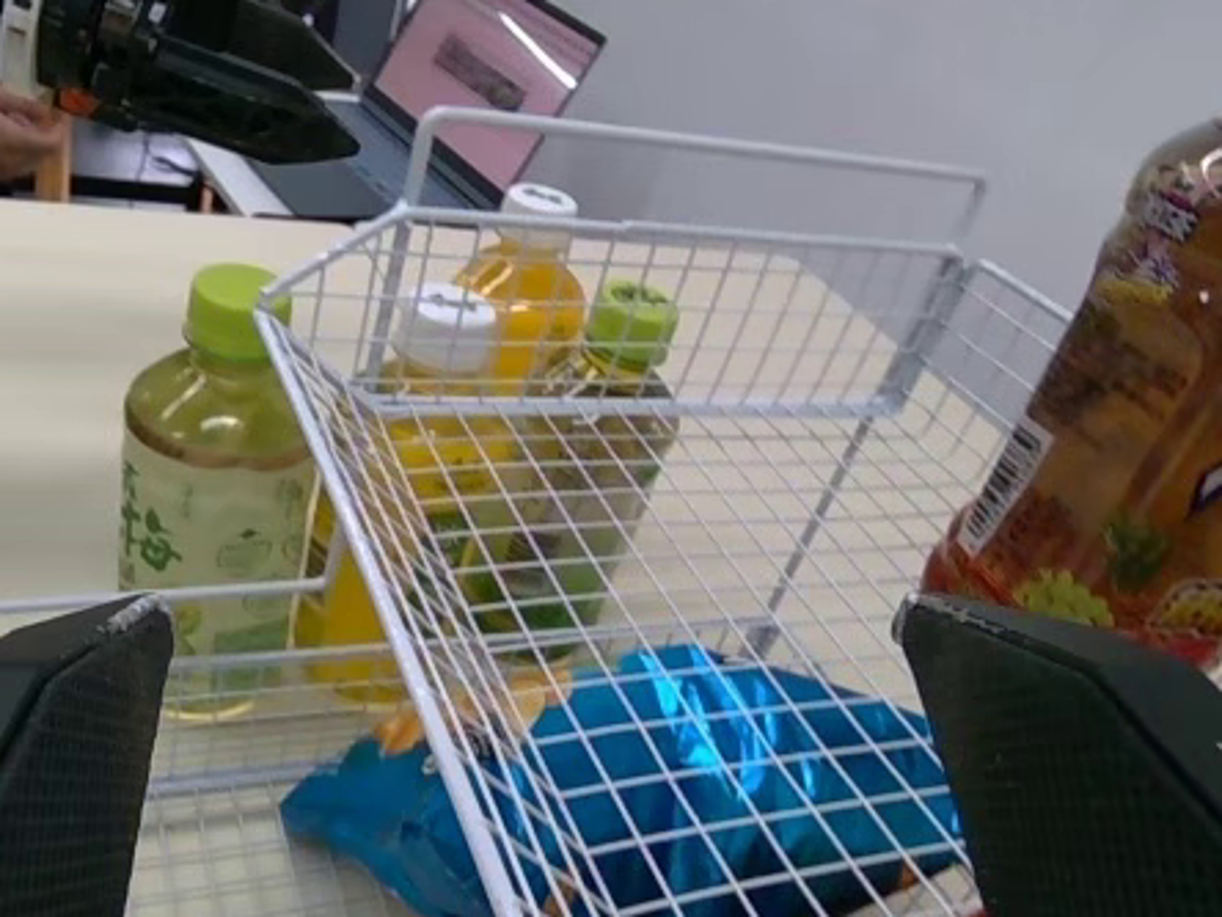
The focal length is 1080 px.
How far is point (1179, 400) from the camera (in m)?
0.184
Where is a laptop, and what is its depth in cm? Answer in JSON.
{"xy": [477, 42], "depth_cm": 116.1}
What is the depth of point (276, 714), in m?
0.366
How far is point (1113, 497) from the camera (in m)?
0.196
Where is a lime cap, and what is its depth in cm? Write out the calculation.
Location: (631, 323)
Edges: (589, 309), (673, 337)
Size in the image = √((673 − 589)² + (337 − 309)²) = 89 px
True size ≈ 2.9 cm
Distance from the camera = focal length × true size / size in the image = 1080 × 2.9 / 89 = 35.2 cm
